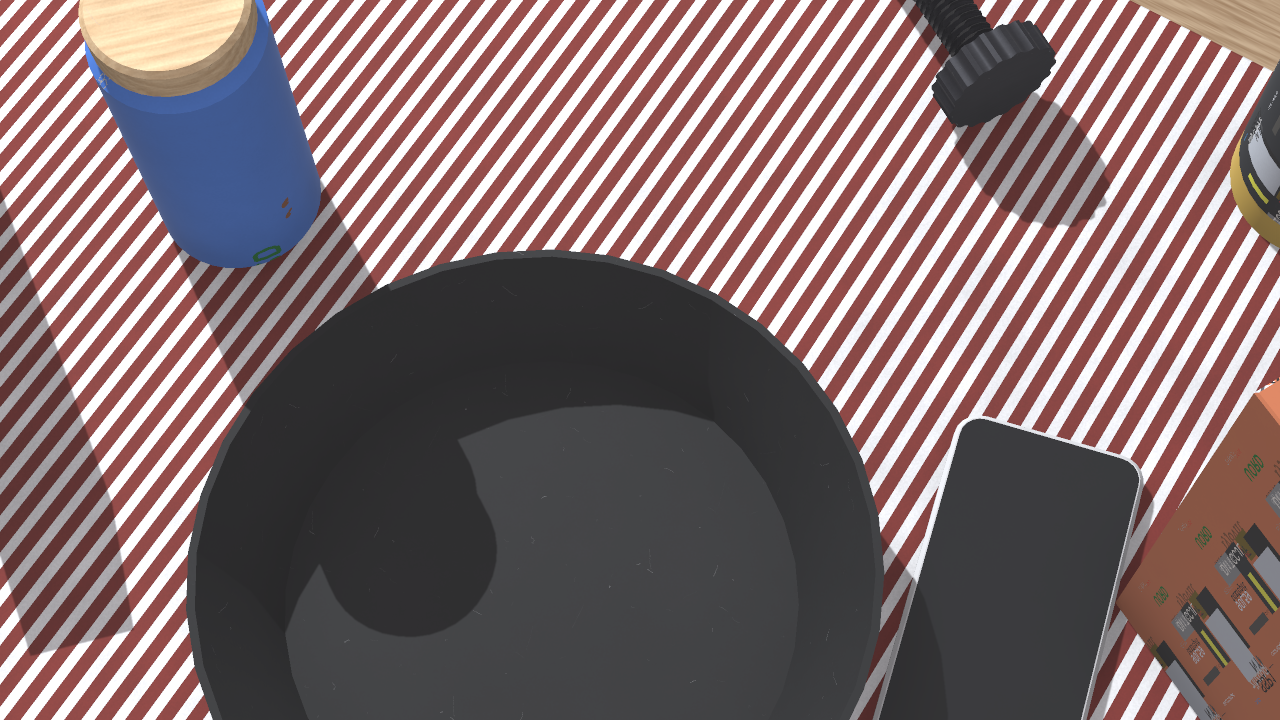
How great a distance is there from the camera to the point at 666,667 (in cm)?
75.4

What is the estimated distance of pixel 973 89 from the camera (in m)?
0.81

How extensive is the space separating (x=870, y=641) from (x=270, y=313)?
26.8 cm

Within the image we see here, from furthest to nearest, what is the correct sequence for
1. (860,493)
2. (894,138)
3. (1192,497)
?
(894,138)
(860,493)
(1192,497)

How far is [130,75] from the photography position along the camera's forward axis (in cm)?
69.4

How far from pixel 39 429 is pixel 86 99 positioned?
0.14m

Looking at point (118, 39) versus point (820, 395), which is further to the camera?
point (820, 395)

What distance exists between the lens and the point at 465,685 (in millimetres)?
752

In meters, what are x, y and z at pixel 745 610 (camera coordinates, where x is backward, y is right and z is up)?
(-0.762, 0.038, -0.090)

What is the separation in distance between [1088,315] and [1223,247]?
0.06 m

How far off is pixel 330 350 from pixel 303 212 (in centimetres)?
7.0

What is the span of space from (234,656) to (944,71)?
345 mm

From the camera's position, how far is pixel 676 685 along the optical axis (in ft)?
2.46

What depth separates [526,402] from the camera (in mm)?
795

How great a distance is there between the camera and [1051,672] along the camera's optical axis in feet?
2.45

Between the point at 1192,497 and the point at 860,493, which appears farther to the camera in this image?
the point at 860,493

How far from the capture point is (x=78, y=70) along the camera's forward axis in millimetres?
860

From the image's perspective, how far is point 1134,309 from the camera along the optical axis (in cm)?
81.2

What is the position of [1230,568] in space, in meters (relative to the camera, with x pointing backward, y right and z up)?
(-0.657, 0.184, -0.065)

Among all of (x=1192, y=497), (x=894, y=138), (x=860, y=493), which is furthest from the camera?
(x=894, y=138)

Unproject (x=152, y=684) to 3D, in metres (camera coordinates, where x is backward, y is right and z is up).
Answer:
(-0.758, -0.175, -0.116)

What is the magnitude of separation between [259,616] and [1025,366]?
0.983 ft
